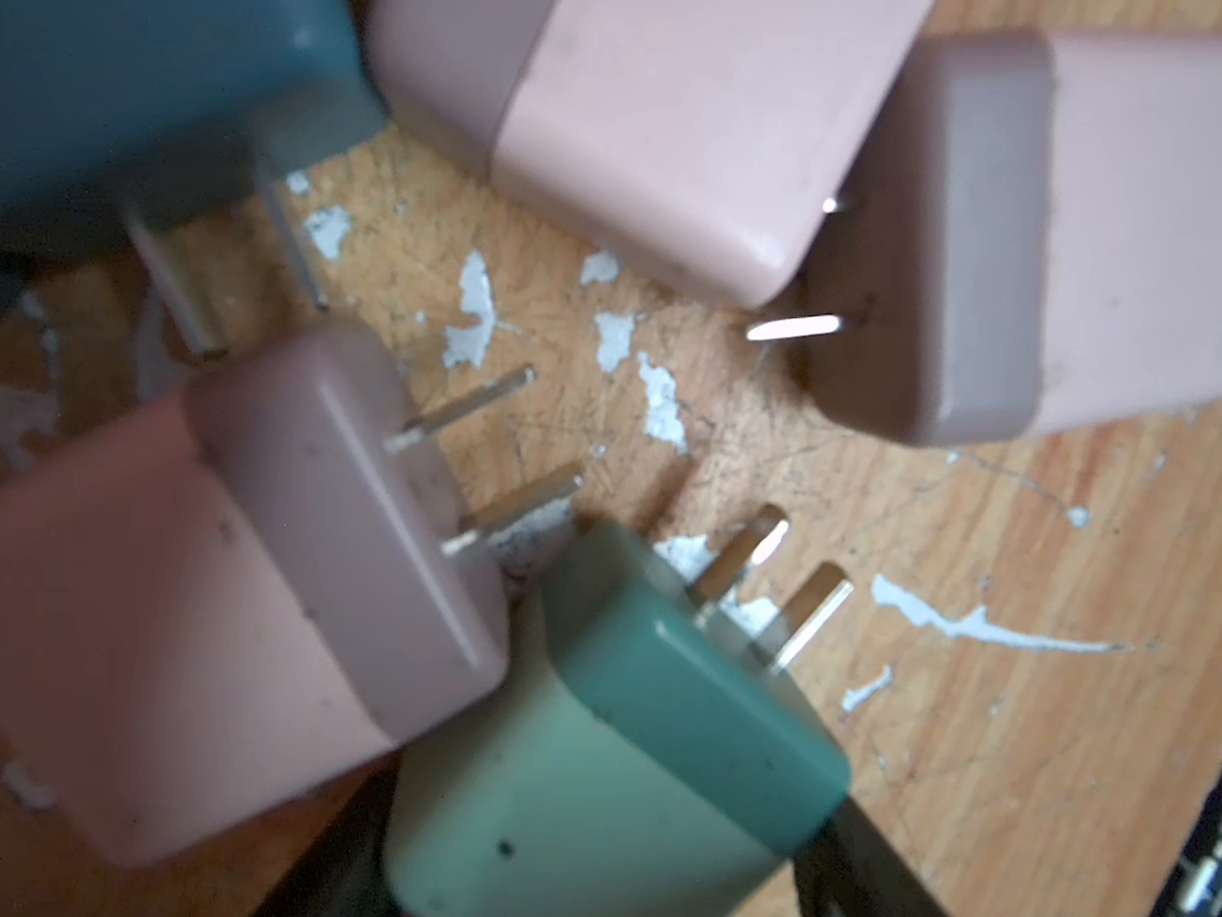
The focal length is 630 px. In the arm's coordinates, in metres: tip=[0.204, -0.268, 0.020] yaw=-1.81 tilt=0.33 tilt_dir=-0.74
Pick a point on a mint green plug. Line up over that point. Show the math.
Mint green plug: at (558, 832)
Where the gripper would land: (589, 776)
Offset right in the picture ≈ -0.007 m
Offset up in the picture ≈ 0.013 m (measured in the arm's xy plane; from this camera angle, the point appears below the landing spot)
Picture right, in the arm's axes = (cos(yaw), sin(yaw)) = (cos(-1.81), sin(-1.81)) = (-0.237, -0.972)
Picture up, in the arm's axes = (-sin(yaw), cos(yaw)) = (0.972, -0.237)
Move = offset right × picture right + offset up × picture up = -0.007 × (-0.237, -0.972) + 0.013 × (0.972, -0.237) = (0.014, 0.004) m
Goal = tip + move = (0.204, -0.268) + (0.014, 0.004) = (0.218, -0.264) m
Distance to move = √(0.014² + 0.004²) = 0.015 m
Lined up before moving (within 0.02 m)? 0.015 < 0.02, so yes
